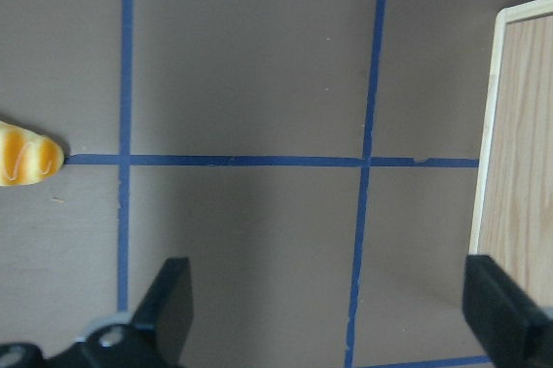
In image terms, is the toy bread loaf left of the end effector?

Yes

